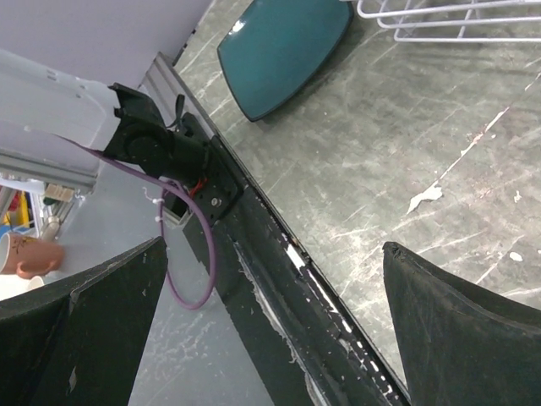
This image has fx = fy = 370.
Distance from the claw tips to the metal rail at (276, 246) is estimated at 265 mm.
